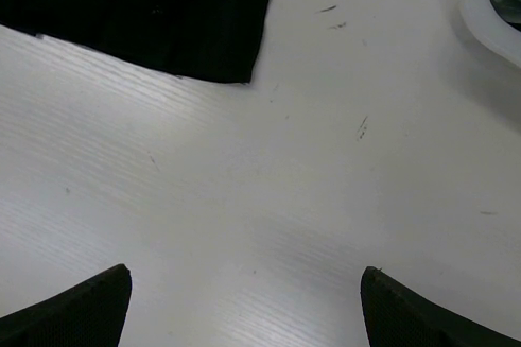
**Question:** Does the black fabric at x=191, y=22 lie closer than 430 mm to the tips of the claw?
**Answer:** yes

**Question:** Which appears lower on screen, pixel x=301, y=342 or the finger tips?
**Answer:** pixel x=301, y=342

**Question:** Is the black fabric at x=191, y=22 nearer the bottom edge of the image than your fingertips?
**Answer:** no

